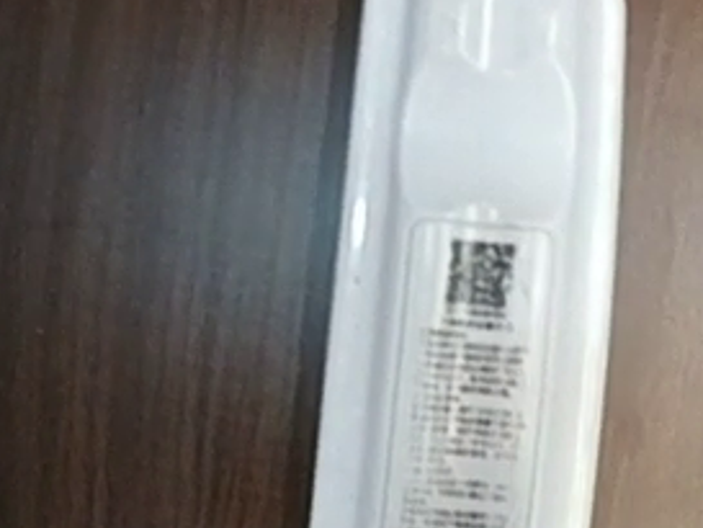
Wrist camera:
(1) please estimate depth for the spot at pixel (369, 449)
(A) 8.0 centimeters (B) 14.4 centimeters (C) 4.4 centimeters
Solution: B
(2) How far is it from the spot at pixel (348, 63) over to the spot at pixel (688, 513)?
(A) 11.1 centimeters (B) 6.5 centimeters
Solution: A
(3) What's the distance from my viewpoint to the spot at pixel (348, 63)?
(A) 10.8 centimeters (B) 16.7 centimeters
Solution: B
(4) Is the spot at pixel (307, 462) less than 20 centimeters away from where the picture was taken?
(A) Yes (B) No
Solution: A
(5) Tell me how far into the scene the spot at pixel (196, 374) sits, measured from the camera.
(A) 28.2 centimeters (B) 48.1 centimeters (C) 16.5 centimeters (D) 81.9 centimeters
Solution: C
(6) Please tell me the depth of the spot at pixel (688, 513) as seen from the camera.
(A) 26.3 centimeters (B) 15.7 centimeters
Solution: B
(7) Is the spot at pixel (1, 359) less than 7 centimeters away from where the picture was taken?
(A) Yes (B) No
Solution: B
